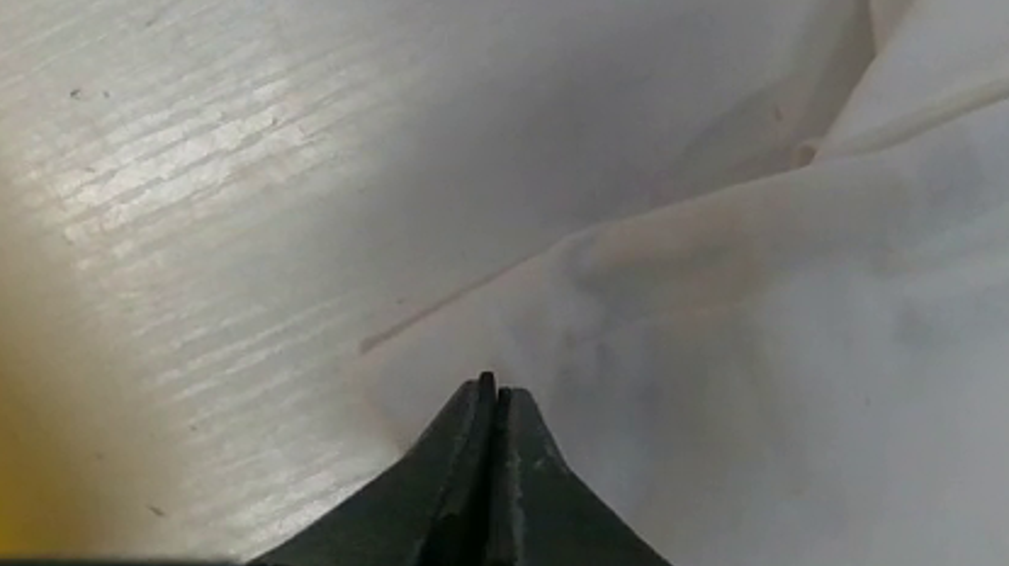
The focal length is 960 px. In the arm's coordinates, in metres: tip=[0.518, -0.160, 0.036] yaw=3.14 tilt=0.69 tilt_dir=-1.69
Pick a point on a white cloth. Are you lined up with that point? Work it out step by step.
White cloth: at (993, 348)
Where the gripper would land if it went straight down: (491, 381)
Gap right in the image ≈ 0.087 m
Gap up in the image ≈ 0.005 m
Image right, in the arm's axes = (cos(yaw), sin(yaw)) = (cos(3.14), sin(3.14)) = (-1.000, 0.002)
Image up, in the arm's axes = (-sin(yaw), cos(yaw)) = (-0.002, -1.000)
Move = gap right × image right + gap up × image up = 0.087 × (-1.000, 0.002) + 0.005 × (-0.002, -1.000) = (-0.087, -0.005) m
New position = tip + move = (0.518, -0.160) + (-0.087, -0.005) = (0.431, -0.165) m
Distance to move = √((-0.087)² + (-0.005)²) = 0.087 m
Lined up (within 0.02 m)? 0.087 ≥ 0.02, so no
